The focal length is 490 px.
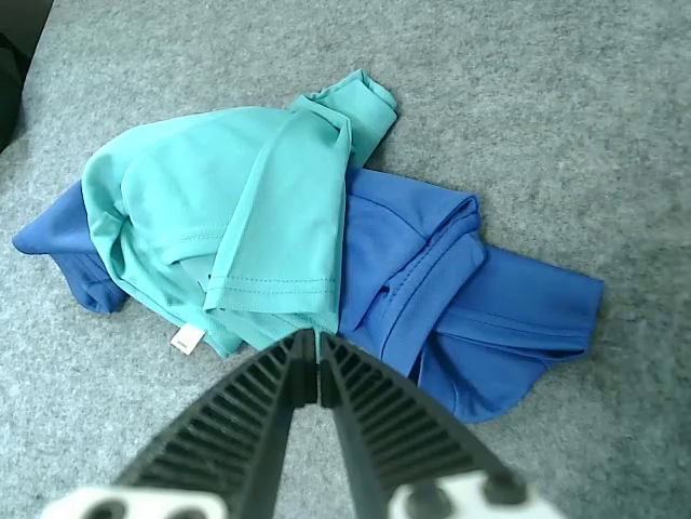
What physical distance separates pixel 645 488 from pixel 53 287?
15.45 inches

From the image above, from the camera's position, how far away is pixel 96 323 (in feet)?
1.130

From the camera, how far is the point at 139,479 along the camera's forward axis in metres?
0.079

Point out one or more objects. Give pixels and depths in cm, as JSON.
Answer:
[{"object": "teal shirt", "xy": [239, 205], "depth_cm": 26.8}, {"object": "blue shirt", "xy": [476, 323], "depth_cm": 24.2}]

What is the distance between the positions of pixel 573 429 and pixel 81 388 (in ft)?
0.994

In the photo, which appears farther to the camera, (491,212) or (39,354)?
(39,354)

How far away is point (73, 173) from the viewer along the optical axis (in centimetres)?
40.0

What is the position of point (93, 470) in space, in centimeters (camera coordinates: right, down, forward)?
(-15.8, 13.3, 30.8)

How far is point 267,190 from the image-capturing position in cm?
26.8

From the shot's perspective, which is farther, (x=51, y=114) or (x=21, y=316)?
(x=51, y=114)

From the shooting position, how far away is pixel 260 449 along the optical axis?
3.37 inches

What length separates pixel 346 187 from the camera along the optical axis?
0.893 feet

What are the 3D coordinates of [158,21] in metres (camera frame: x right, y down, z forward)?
(-0.160, -0.207, 0.424)

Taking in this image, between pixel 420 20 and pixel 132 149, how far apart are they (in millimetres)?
206

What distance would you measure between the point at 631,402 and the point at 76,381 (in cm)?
33.4

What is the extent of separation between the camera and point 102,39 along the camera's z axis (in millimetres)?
444

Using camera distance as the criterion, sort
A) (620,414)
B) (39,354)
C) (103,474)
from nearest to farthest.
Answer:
(620,414), (103,474), (39,354)

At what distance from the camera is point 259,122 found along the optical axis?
292 millimetres
